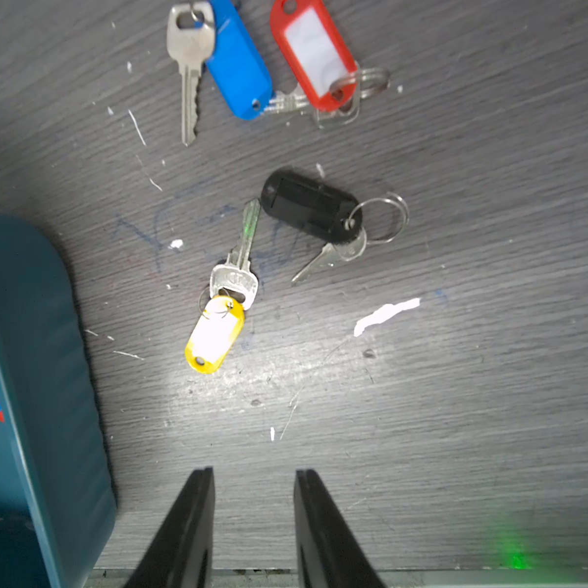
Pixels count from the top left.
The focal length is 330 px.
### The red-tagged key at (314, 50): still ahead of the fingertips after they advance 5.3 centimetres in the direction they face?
yes

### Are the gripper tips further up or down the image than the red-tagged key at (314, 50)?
down

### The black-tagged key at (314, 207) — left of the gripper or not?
no

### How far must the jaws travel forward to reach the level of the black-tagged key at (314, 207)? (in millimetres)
around 89 millimetres

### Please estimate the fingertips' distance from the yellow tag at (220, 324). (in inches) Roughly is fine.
around 4 inches

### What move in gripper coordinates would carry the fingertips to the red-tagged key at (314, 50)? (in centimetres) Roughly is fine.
right 2 centimetres, up 11 centimetres, forward 10 centimetres

